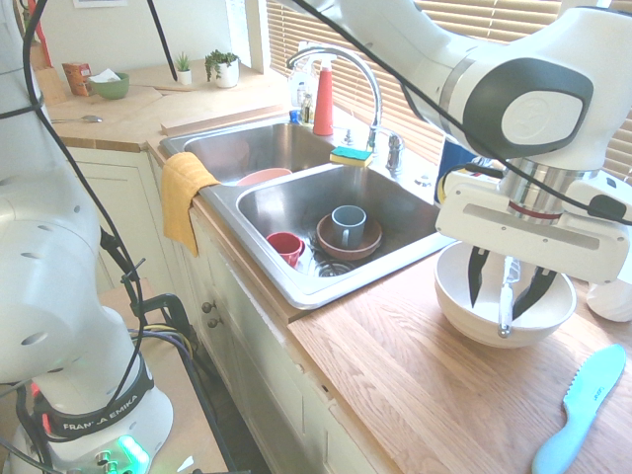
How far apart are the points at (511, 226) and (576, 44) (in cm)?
19.3
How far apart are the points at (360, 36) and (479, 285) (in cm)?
33.4
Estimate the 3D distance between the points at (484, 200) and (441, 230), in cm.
6.5
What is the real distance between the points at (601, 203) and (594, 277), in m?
0.094
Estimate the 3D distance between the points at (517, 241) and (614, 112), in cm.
15.9
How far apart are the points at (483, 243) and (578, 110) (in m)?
0.187
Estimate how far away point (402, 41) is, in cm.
38.7
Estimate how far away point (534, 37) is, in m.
0.325
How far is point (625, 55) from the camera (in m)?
0.315
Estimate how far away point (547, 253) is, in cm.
43.3
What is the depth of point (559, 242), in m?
0.422
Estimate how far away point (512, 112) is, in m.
0.314
